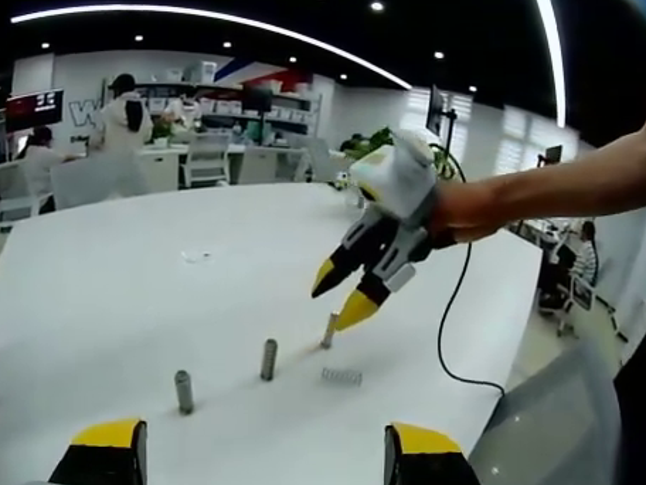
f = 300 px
the point at column 163, row 115 depth value	400.3cm
measured distance the point at column 190, row 61 to the point at column 163, row 115	186.7cm
farther target (the point at column 217, row 419, the point at column 279, row 134)	the point at column 279, row 134
the point at column 274, row 430 depth value	25.9cm
camera range to the point at column 377, row 202	28.4cm
the point at column 247, row 209 camera range	96.3cm
